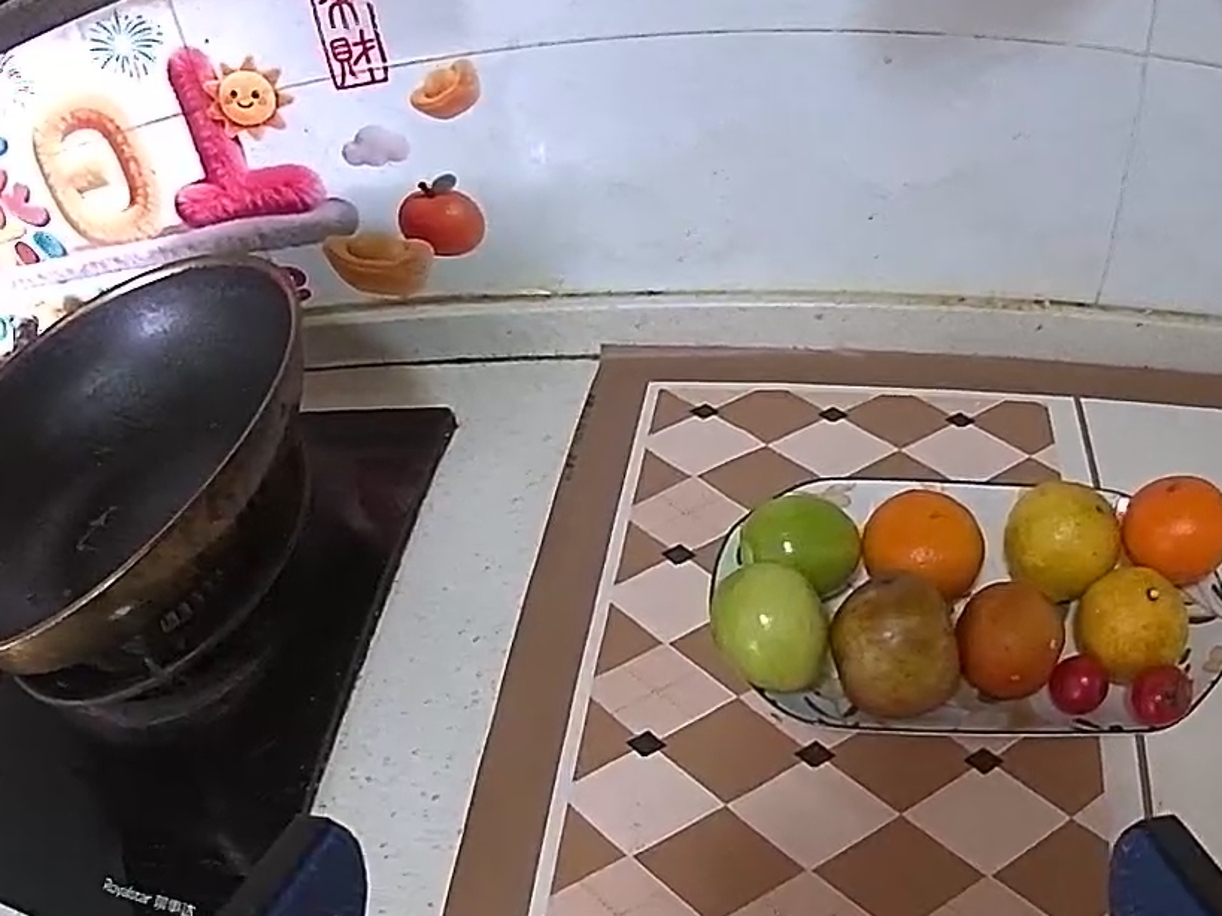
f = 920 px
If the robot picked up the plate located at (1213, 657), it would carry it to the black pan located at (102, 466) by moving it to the left in the frame.
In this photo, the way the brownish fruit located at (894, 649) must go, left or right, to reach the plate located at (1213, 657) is right.
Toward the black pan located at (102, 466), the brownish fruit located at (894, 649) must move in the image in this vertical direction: up.
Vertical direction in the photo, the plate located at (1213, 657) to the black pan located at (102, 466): up.
